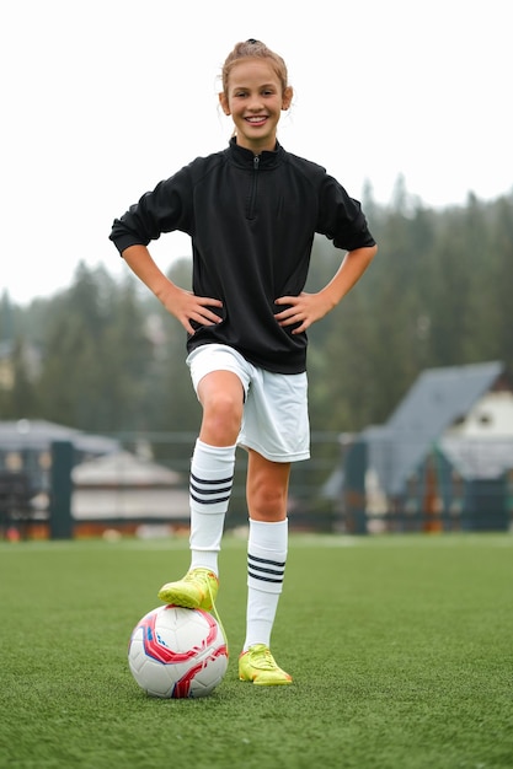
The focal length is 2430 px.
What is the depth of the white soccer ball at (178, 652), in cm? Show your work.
Edges: (127, 651), (228, 651)
Actual span ≈ 24.5 cm
Span in the image = 228 - 127 = 101 px
Distance from the camera = focal length * actual span / span in the image = 2430 * 24.5 / 101 = 589.5 cm
